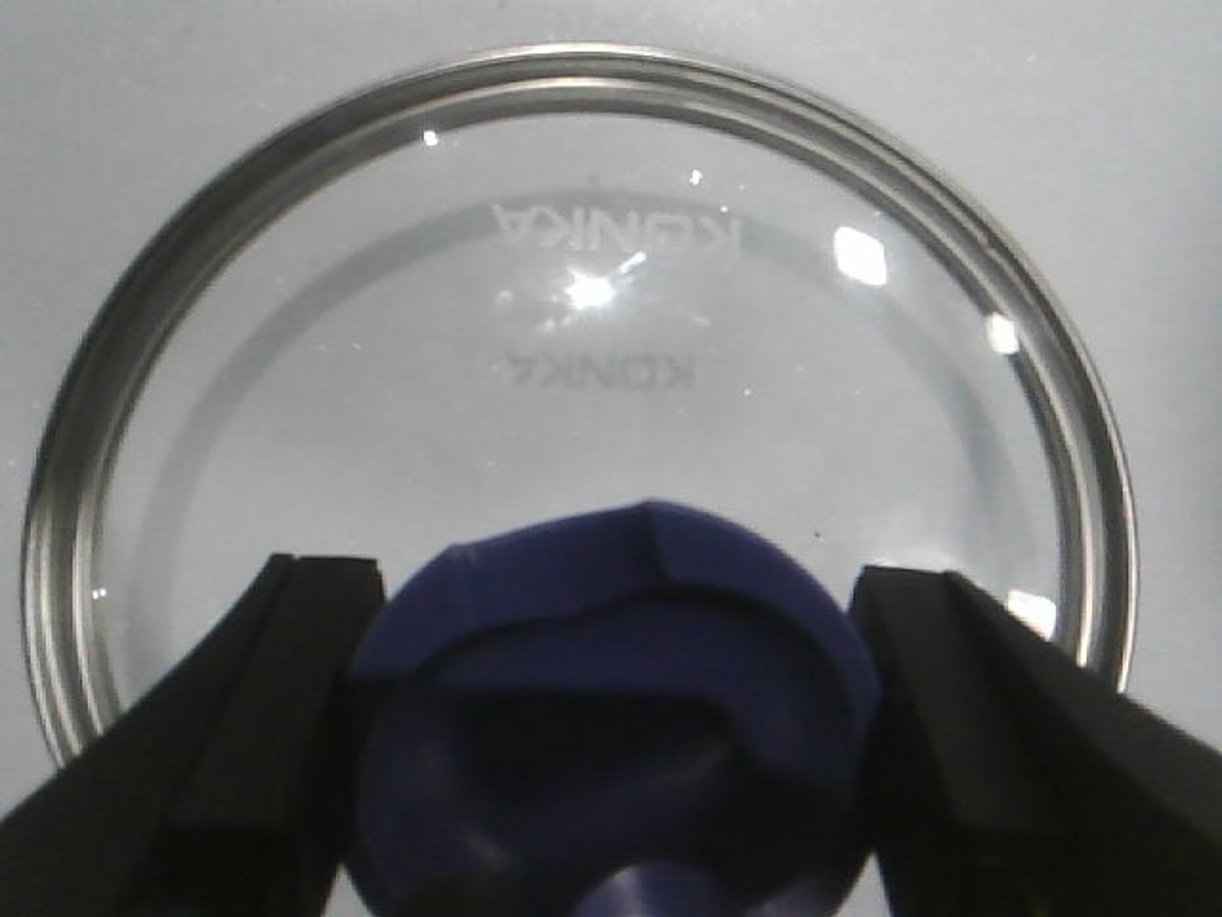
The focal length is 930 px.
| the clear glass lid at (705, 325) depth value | 16.9 cm. |
